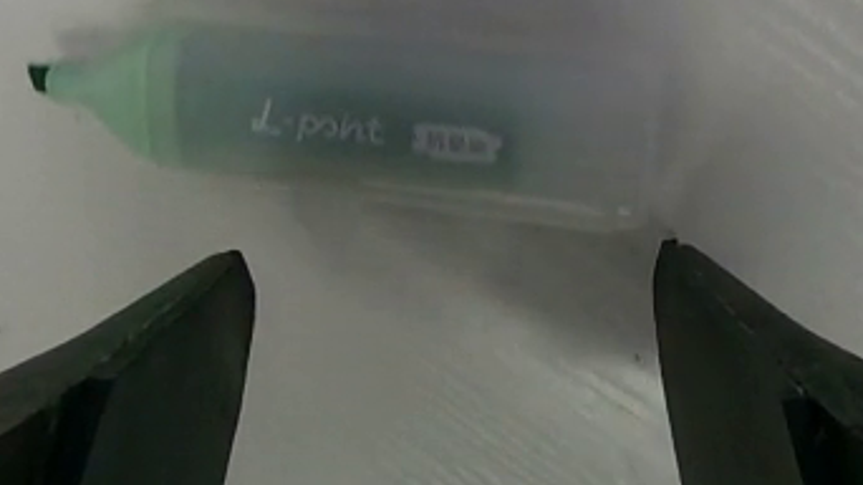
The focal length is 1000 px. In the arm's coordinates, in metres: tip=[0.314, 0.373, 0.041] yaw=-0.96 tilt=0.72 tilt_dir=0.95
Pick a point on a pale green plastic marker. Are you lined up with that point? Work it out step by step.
Pale green plastic marker: pixel (500, 132)
Spot straight below the gripper: (466, 252)
Error right in the picture ≈ 0.007 m
Error up in the picture ≈ 0.021 m
Picture right, in the arm's axes = (cos(yaw), sin(yaw)) = (cos(-0.96), sin(-0.96)) = (0.574, -0.819)
Picture up, in the arm's axes = (-sin(yaw), cos(yaw)) = (0.819, 0.574)
Move = error right × picture right + error up × picture up = 0.007 × (0.574, -0.819) + 0.021 × (0.819, 0.574) = (0.021, 0.006) m
New position = tip + move = (0.314, 0.373) + (0.021, 0.006) = (0.335, 0.379) m
Distance to move = √(0.021² + 0.006²) = 0.022 m
Lined up (within 0.02 m)? 0.022 ≥ 0.02, so no
